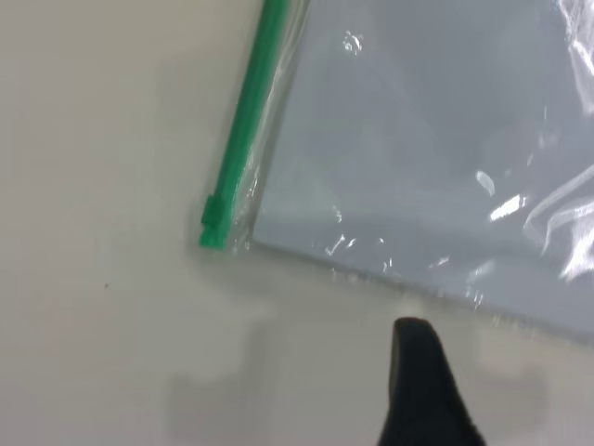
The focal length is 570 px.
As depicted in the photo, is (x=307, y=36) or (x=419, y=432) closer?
(x=419, y=432)

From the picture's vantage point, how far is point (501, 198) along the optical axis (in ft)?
0.770

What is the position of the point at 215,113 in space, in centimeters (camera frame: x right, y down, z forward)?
(-3.5, -4.7, 23.1)

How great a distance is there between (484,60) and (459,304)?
10.0 centimetres

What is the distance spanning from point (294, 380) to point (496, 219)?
0.106 m

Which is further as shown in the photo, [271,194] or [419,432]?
[271,194]

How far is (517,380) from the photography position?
23.5cm

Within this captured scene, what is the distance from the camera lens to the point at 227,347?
9.10 inches

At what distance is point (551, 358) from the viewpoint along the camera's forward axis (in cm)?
23.6

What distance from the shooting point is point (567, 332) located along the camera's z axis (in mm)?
236

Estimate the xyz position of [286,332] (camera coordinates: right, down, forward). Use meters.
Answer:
(-0.007, 0.042, 0.232)

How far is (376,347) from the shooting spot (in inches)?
9.16

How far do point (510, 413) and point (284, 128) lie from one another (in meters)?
0.149

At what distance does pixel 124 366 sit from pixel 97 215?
0.203 feet

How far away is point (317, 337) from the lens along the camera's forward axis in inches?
9.15

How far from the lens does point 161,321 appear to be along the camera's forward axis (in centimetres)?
23.0

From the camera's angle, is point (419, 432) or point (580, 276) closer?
point (419, 432)

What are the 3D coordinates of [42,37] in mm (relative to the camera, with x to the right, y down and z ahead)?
(-104, -77, 229)

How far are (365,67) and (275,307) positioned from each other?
0.343 ft

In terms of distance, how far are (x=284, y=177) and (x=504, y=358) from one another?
117 mm

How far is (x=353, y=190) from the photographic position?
23.3 cm
